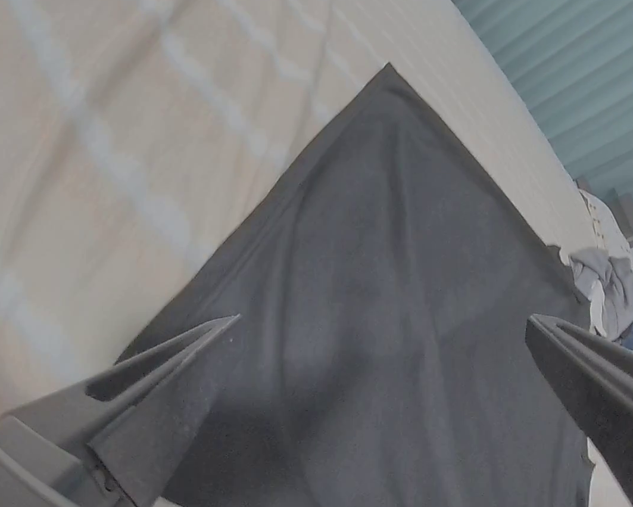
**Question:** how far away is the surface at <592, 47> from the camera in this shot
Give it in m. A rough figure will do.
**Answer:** 0.85

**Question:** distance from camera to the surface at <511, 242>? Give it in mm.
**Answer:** 354

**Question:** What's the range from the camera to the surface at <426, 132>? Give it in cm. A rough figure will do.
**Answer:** 30

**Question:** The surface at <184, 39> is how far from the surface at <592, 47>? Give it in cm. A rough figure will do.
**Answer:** 172

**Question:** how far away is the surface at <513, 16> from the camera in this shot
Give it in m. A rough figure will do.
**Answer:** 0.97

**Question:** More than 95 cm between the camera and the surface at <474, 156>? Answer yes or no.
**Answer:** No

